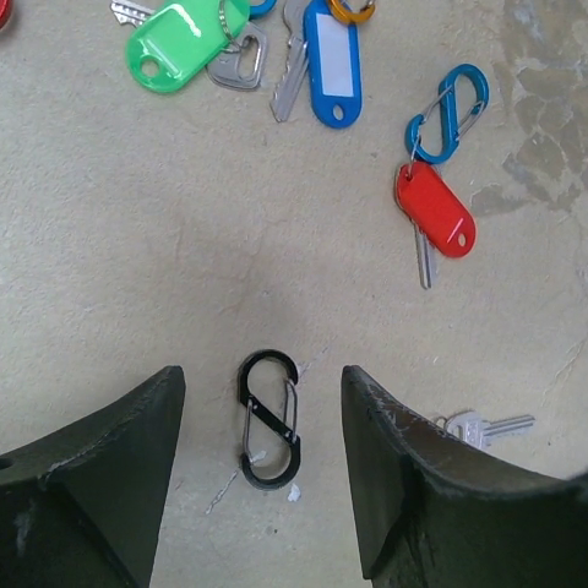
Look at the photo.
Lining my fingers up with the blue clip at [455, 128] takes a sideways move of 79 mm to the right.
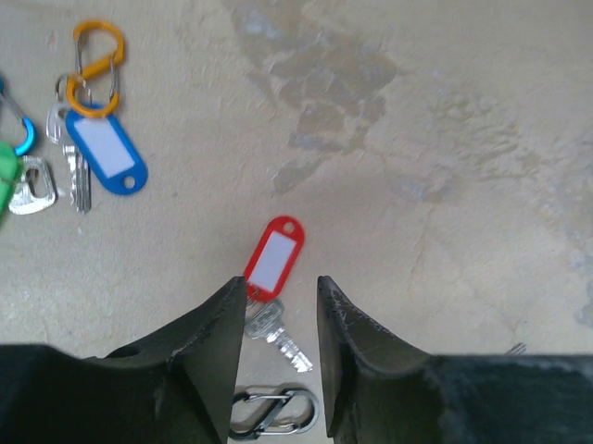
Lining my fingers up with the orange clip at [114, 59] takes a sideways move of 84 mm to the left.
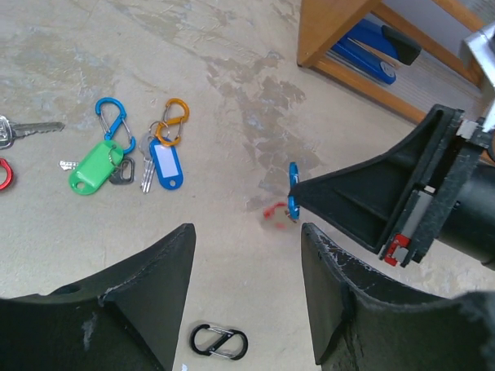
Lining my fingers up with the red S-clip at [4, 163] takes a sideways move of 170 mm to the left.
